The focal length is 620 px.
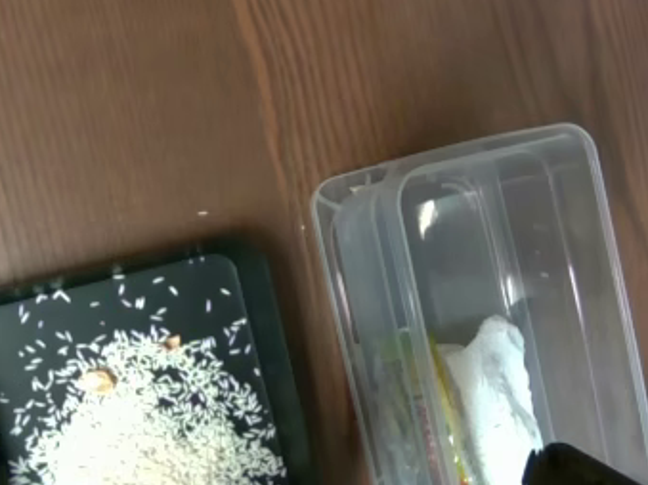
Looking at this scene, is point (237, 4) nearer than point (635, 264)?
Yes

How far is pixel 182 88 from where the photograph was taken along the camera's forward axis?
38.7cm

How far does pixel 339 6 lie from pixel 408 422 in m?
0.277

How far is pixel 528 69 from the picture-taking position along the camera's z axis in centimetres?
48.1

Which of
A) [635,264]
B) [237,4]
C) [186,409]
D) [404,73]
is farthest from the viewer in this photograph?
[635,264]

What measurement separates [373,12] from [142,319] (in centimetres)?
26.1

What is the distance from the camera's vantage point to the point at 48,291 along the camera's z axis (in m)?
0.349

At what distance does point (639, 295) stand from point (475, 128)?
0.190 meters

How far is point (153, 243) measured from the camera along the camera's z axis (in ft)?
1.234

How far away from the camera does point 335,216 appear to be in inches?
16.43

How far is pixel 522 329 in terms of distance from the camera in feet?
1.506

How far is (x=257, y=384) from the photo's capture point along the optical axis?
0.393 meters

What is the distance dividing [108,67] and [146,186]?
76 millimetres

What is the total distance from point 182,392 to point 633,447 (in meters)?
0.269

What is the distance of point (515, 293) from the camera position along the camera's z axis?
45.8 cm

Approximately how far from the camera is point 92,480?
35.4 cm

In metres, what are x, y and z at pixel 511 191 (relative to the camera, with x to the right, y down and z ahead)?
(0.128, -0.035, 0.443)

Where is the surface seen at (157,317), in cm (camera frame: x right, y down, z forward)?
(-10.2, 4.6, 37.2)

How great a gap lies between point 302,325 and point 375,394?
0.221 feet

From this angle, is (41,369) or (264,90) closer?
(41,369)

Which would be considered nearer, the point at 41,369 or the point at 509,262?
the point at 41,369

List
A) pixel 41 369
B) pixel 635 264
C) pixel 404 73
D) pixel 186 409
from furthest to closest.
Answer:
pixel 635 264 > pixel 404 73 > pixel 186 409 > pixel 41 369

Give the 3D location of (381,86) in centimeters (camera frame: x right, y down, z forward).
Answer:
(3.8, -10.7, 43.8)
